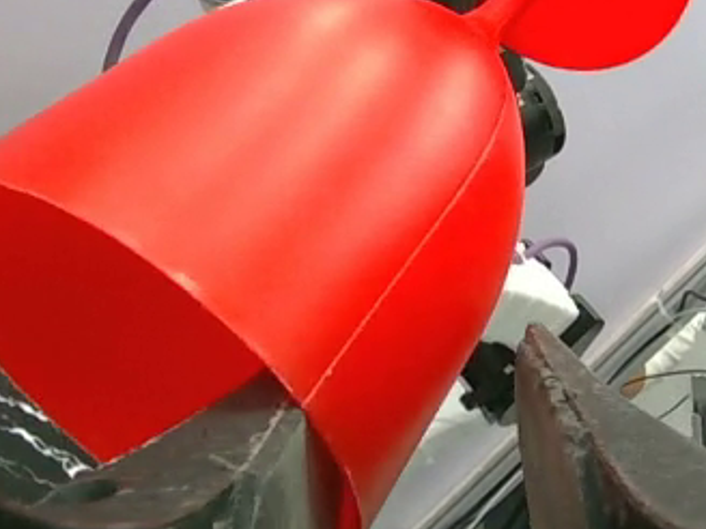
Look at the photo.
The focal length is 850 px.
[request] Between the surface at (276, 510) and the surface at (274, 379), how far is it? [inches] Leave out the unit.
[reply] 1.0
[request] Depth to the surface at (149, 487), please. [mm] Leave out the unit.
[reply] 77
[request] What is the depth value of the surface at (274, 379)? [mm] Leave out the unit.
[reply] 112
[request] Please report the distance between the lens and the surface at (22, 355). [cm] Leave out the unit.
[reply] 16.6
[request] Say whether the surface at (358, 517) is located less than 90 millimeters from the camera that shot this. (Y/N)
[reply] N
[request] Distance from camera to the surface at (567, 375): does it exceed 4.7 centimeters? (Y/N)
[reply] Y
